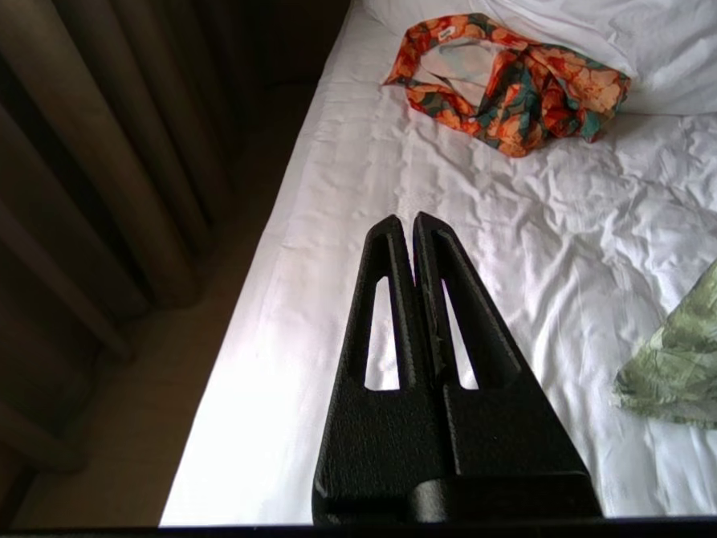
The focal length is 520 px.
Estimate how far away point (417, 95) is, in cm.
101.6
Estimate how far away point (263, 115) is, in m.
2.118
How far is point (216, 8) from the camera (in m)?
1.695
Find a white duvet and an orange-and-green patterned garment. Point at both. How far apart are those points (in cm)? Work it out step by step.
White duvet: at (596, 223), depth ≈ 79.9 cm
Orange-and-green patterned garment: at (545, 93), depth ≈ 88.1 cm
Offset across the image ≈ 23.3 cm
Depth offset = 88.1 - 79.9 = 8.2 cm
Distance = √(offset across the image² + depth offset²) = √(23.3² + 8.2²) = 24.7 cm
